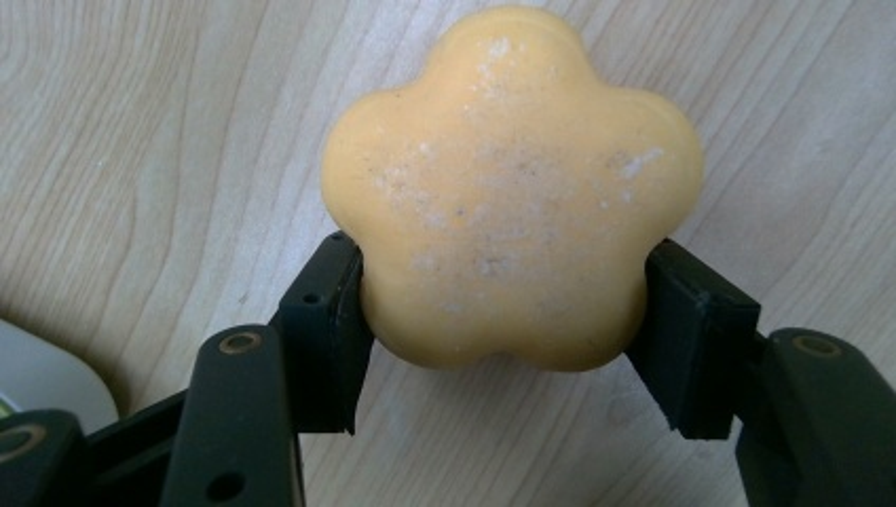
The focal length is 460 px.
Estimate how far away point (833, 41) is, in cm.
9.1
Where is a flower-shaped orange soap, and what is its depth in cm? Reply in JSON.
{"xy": [512, 176], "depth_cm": 6.1}
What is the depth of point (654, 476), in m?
0.11
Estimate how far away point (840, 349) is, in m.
0.06
